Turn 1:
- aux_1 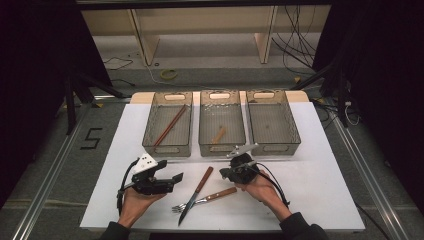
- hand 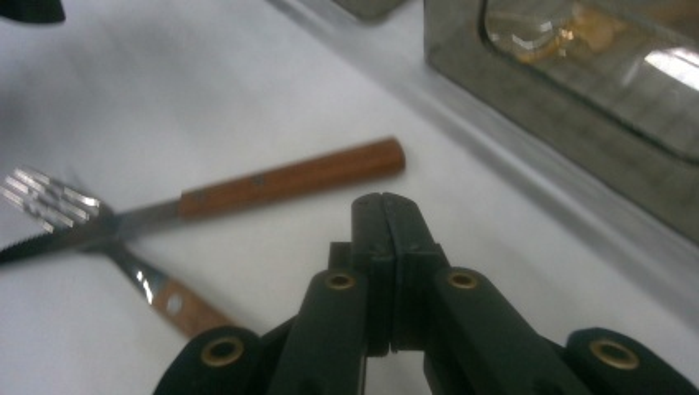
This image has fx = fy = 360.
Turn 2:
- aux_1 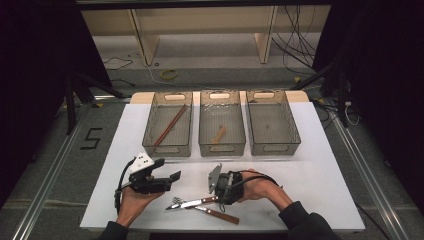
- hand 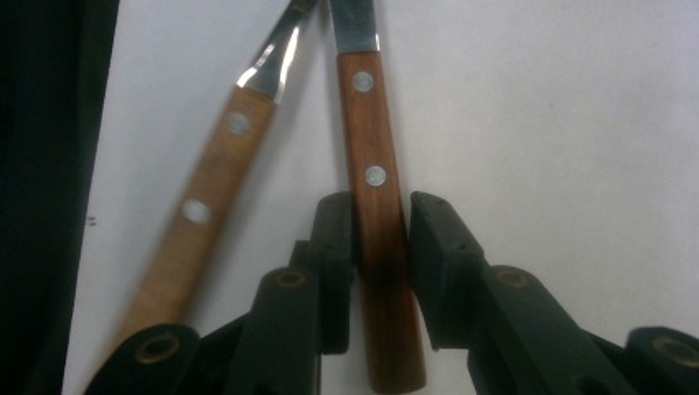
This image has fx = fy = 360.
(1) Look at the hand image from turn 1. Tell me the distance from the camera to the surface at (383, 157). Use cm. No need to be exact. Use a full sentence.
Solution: The estimated depth of the surface at (383, 157) from the camera is 15 cm.
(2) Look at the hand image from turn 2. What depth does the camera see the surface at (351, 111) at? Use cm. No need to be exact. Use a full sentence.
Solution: From the lens, the surface at (351, 111) is about 9 cm away.
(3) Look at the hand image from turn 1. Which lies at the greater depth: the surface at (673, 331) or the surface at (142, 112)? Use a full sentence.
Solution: Of the surface at (673, 331) and the surface at (142, 112), the one sitting further away is the surface at (142, 112).
